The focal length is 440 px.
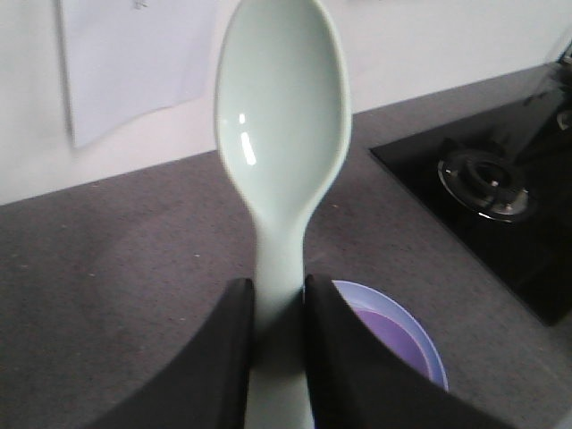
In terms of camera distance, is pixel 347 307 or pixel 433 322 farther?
pixel 433 322

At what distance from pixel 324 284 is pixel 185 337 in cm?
44.0

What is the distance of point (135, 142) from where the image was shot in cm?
63.8

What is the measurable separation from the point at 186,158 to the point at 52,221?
8.55 inches

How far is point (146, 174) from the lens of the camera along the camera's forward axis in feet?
2.20

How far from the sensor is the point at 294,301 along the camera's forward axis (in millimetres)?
113

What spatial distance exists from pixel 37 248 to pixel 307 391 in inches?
21.07

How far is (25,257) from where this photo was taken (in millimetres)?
541

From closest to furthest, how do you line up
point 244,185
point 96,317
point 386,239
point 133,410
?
point 133,410 < point 244,185 < point 96,317 < point 386,239

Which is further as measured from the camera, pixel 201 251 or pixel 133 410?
pixel 201 251

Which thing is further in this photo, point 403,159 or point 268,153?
point 403,159

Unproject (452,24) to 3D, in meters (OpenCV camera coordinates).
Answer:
(0.343, -0.324, 0.866)

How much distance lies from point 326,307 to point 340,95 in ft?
0.21

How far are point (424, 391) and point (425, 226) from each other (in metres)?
0.68

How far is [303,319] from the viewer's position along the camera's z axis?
4.38 inches

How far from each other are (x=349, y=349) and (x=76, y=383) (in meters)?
0.46

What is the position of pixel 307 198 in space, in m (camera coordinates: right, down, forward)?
(0.009, 0.002, 0.126)

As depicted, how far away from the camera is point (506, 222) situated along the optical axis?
2.443 feet

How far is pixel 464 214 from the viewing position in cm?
73.9

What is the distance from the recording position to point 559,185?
0.85 metres

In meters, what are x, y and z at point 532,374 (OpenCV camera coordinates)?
(0.325, 0.231, 0.564)

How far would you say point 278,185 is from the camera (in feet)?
0.42

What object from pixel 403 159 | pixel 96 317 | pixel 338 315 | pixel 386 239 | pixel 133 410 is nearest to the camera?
pixel 133 410
